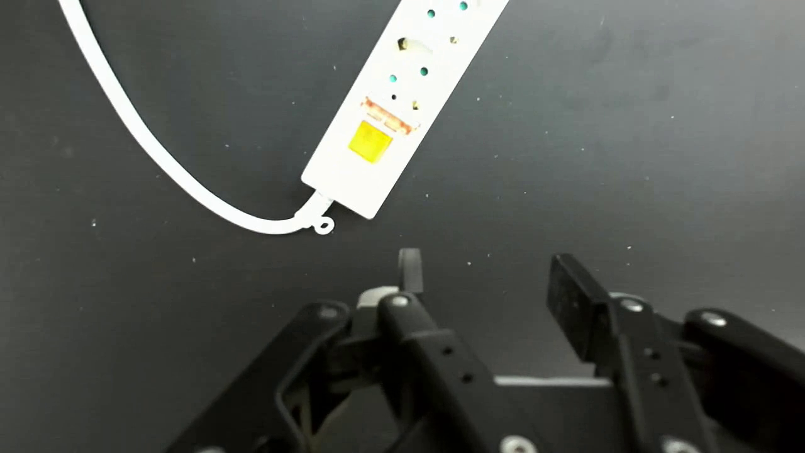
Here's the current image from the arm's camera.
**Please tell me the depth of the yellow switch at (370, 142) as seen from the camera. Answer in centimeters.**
~27 cm

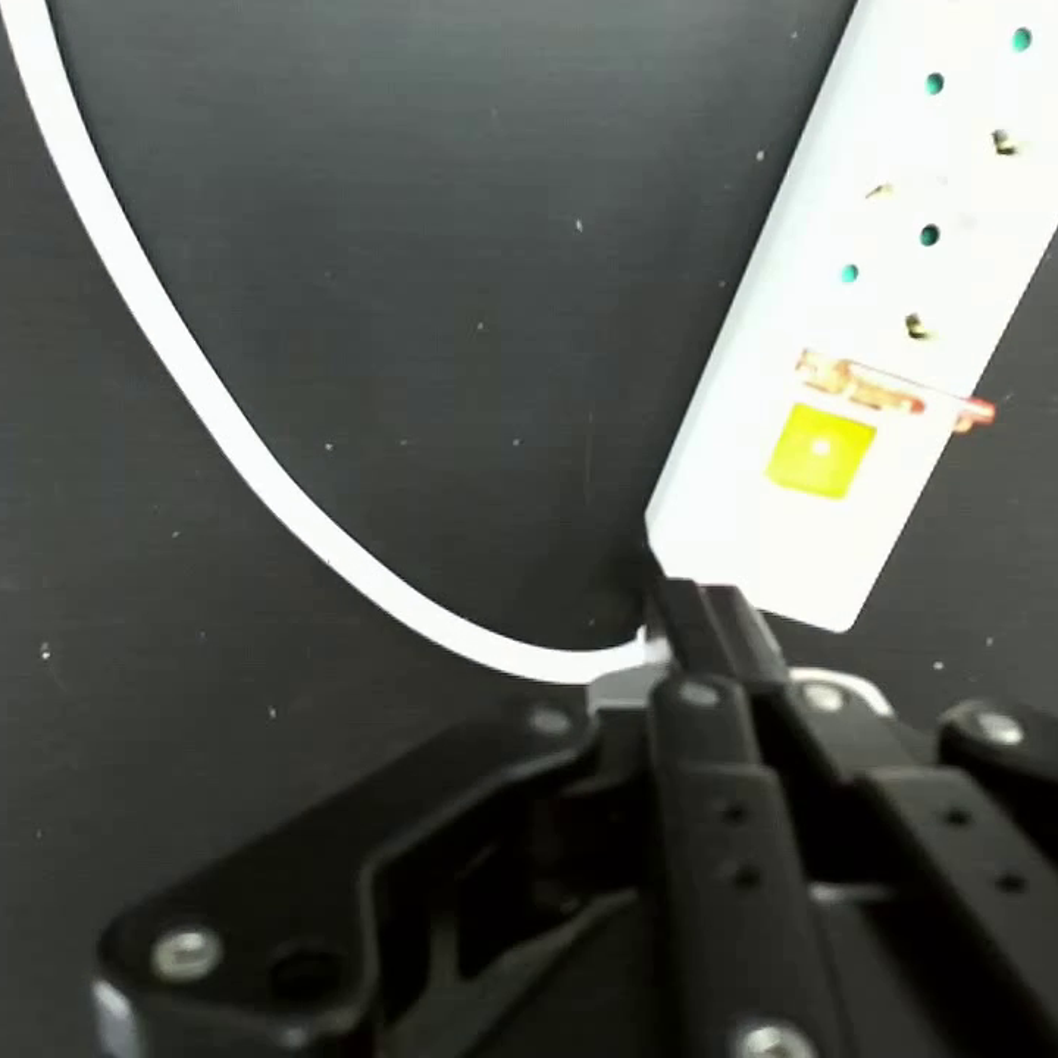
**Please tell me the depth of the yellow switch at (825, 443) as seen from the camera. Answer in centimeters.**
~25 cm

